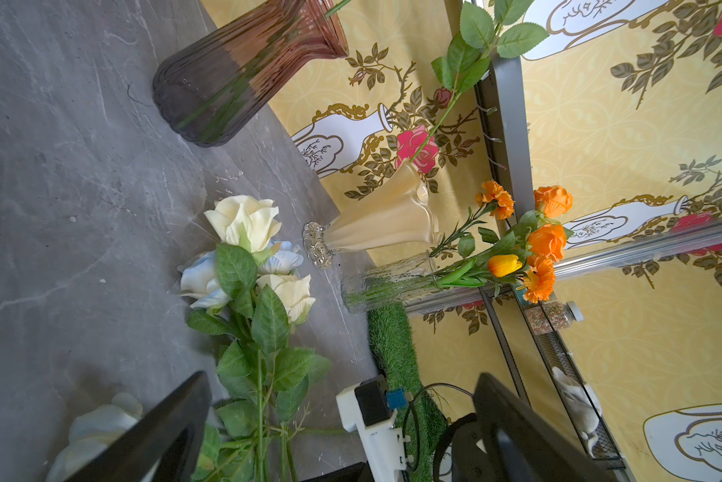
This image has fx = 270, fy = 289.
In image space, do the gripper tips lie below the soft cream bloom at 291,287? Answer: yes
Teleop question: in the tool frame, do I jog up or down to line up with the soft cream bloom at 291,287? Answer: down
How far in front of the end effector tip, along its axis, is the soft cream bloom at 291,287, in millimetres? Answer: 182 millimetres
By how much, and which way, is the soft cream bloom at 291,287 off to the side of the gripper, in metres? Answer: 0.052 metres left
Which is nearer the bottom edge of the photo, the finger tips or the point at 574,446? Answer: the point at 574,446
